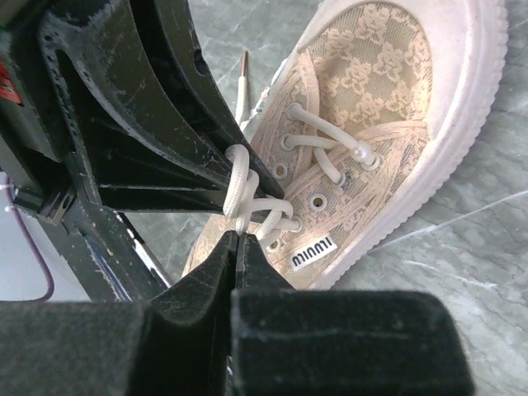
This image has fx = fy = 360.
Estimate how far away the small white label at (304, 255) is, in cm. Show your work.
Actual size ≈ 2.4 cm
Endpoints: (289, 263), (333, 241)
Size in the image = √((333 − 289)² + (263 − 241)²) = 49 px
Distance from the camera = focal length × actual size / size in the image = 360 × 2.4 / 49 = 17.6 cm
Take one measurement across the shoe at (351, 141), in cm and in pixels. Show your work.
Actual size ≈ 9.8 cm
Endpoints: (269, 89), (433, 193)
Size in the image = √((433 − 269)² + (193 − 89)²) = 194 px
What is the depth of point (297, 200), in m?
0.178
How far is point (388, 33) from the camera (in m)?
0.154
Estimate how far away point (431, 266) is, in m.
0.200
